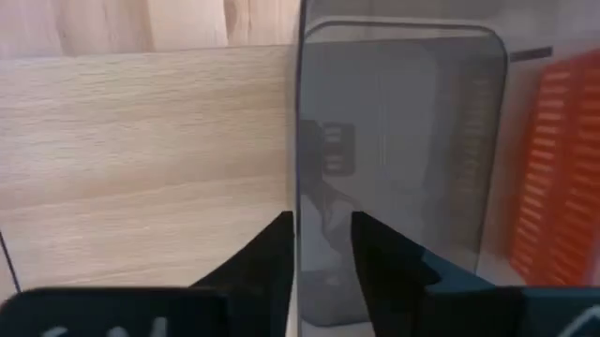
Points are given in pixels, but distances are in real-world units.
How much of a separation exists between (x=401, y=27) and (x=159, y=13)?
0.450ft

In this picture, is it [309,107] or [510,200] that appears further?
[510,200]

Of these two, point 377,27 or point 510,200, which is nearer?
point 377,27

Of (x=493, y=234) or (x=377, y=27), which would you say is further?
(x=493, y=234)

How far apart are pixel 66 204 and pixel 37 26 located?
0.103m

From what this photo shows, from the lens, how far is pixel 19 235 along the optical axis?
5.83 inches

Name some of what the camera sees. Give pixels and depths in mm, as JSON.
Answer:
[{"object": "shelf", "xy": [141, 140], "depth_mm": 148}, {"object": "grey basket", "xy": [398, 160], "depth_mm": 175}, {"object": "orange basket", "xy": [553, 168], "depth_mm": 173}]

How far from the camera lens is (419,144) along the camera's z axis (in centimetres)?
17.4

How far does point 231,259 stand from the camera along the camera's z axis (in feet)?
0.227

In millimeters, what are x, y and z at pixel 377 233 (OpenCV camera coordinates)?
(22, 18, 85)

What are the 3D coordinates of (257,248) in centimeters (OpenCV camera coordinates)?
(-1.0, 1.9, 7.4)

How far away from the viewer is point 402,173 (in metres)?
0.177

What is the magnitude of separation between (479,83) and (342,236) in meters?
0.118

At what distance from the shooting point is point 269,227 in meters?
0.090

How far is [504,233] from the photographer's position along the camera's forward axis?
201 millimetres

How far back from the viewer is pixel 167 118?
0.483 feet

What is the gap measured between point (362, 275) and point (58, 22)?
20.7 cm

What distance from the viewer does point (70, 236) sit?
0.153 metres
